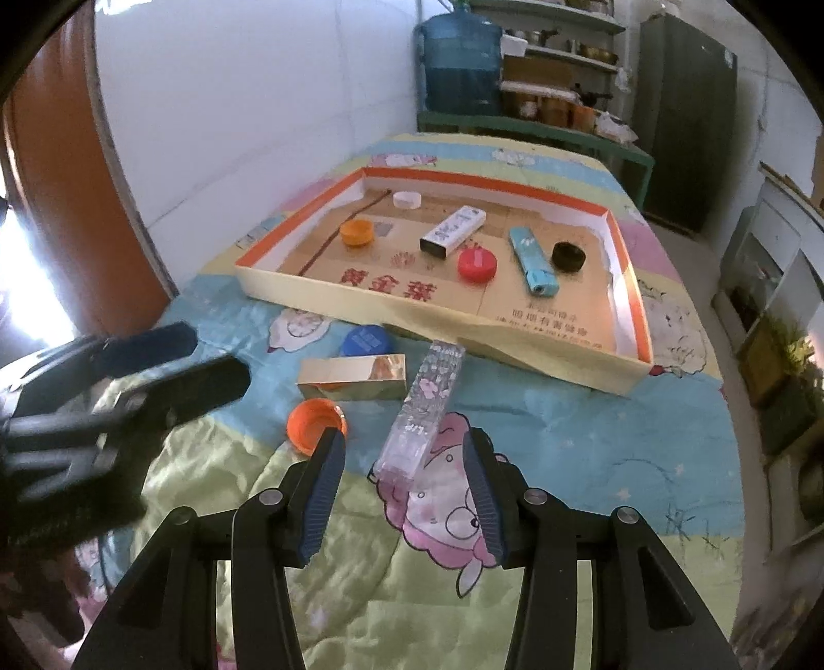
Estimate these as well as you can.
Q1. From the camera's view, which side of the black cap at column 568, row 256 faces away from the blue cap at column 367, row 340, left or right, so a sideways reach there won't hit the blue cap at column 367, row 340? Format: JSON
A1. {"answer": "right"}

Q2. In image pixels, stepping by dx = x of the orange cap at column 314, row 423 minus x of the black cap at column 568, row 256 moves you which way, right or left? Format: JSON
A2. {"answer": "left"}

